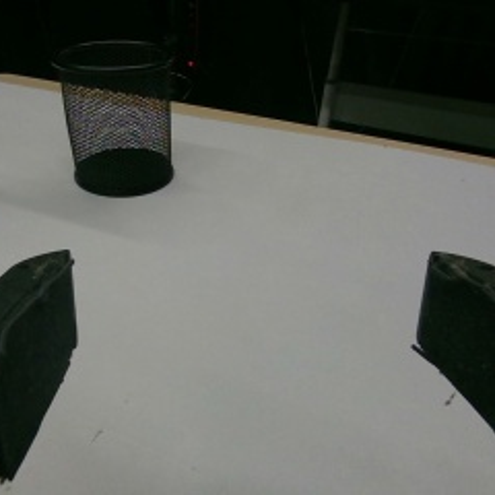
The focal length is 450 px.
Quick check: the cup at (x=116, y=71) wider than 0.04 meters? (yes/no) Answer: Yes
Let me know the length of the cup at (x=116, y=71). Reply in plain English. Answer: Somewhere around 0.125 meters.
Estimate depth: the cup at (x=116, y=71). Reply in plain English. Answer: 0.293 meters, roughly.
